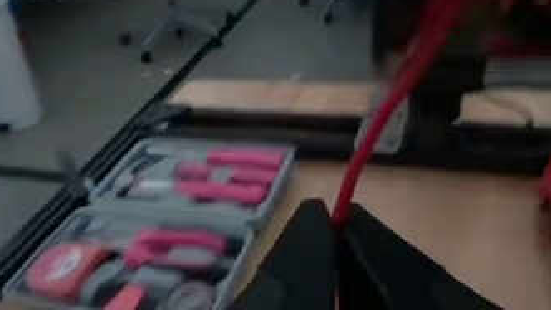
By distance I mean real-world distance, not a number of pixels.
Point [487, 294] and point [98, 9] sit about 3899 millimetres from each other.
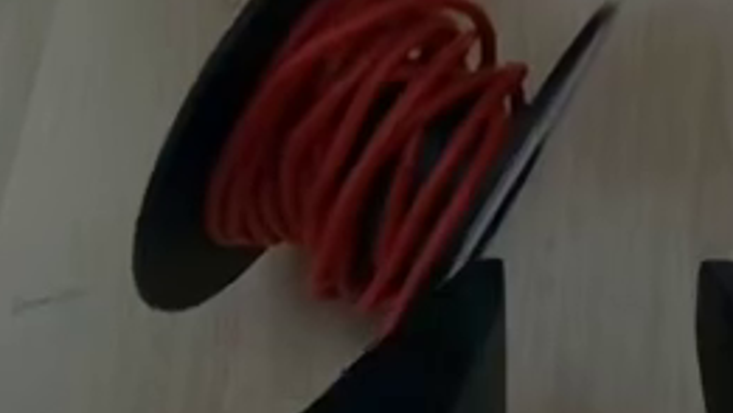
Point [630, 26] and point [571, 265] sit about 49 millimetres from each other.
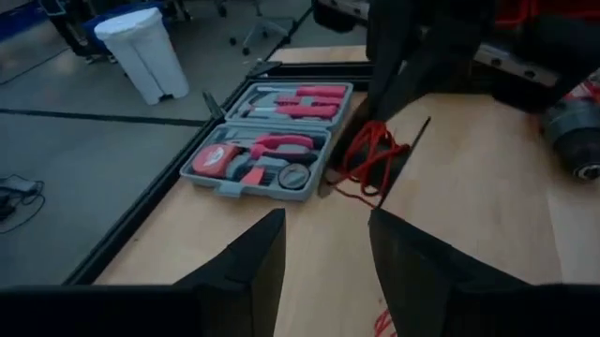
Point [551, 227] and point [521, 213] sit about 26 millimetres from each other.
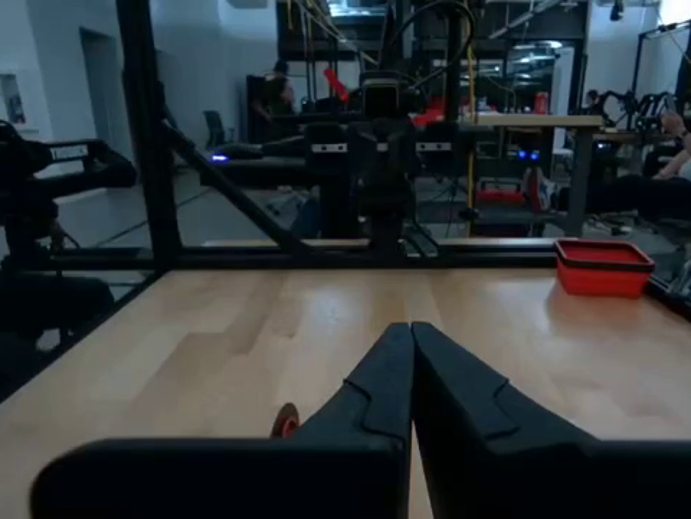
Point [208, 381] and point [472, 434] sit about 414 millimetres from each other.
